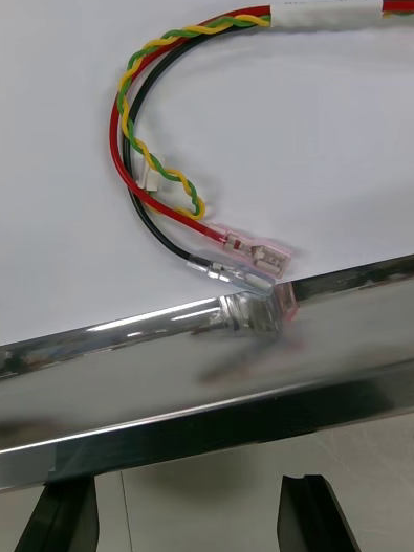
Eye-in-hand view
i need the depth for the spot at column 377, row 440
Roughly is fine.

12 centimeters.

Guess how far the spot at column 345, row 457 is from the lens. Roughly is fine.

12 centimeters.

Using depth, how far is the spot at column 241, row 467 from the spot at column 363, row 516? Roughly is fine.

4 centimeters.

